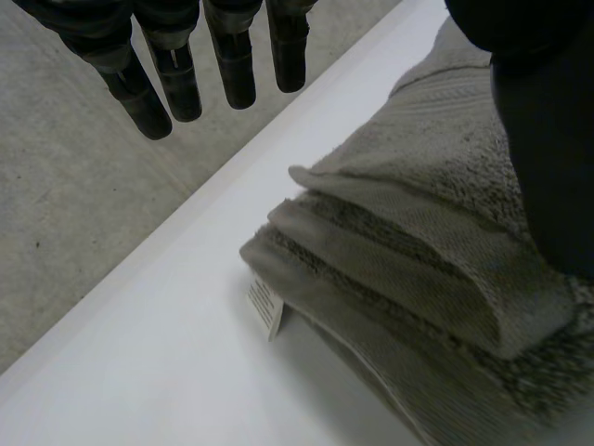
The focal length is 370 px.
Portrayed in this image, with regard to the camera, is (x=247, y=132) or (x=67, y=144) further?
(x=247, y=132)

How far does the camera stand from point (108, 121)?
1.811 ft

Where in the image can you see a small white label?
[265,307]

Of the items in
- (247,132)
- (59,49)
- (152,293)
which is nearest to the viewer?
(152,293)

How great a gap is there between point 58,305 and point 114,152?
0.25 meters

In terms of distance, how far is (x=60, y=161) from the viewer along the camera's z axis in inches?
20.78

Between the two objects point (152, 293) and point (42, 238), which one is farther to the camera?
point (42, 238)

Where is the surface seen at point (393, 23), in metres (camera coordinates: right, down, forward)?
(0.177, -0.376, 0.671)

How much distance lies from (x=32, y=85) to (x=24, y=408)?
0.41 metres

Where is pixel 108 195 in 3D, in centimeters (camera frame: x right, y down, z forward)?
(-29.5, -4.7, 56.3)

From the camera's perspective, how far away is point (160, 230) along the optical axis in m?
0.57

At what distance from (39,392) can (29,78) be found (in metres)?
0.41

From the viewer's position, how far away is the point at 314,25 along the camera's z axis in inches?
27.69

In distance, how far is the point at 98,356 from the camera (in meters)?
0.34

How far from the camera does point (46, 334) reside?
52.9 cm

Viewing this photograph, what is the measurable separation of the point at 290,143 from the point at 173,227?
0.696ft

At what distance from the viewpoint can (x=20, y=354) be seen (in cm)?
52.9

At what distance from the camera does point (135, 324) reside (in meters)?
0.34
